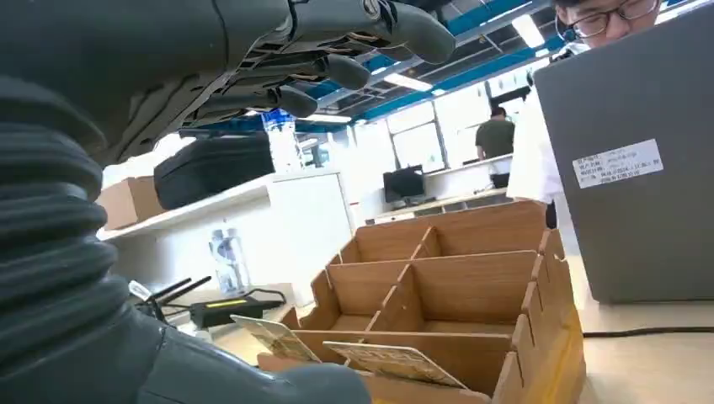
- How far would I have to move to get from pixel (x=494, y=302) to pixel (x=580, y=168) in a straight line (millimeters)? Format: JSON
- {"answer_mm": 186}
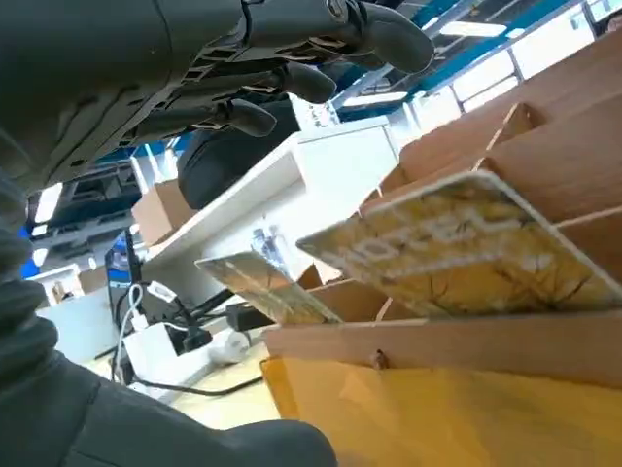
- How far would I have to move to get from pixel (x=620, y=305) to pixel (x=406, y=375) in a straight line (millimeters)? Format: JSON
- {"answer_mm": 73}
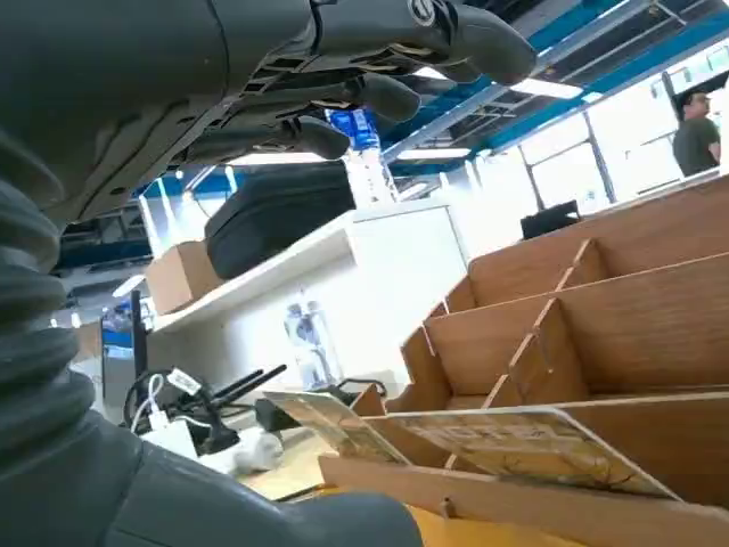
- How far would I have to move to get from pixel (x=543, y=448) to pixel (x=625, y=488) in a straight line (millimeters)? Format: JSON
- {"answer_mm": 28}
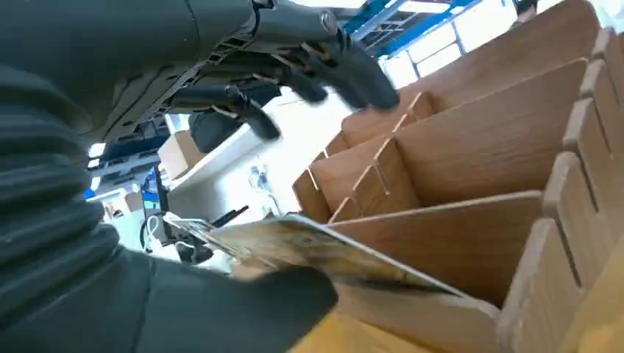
- How far would I have to move to get from pixel (x=345, y=209) to pixel (x=438, y=311) in a straight line (millimeters)? Format: JSON
- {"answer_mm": 91}
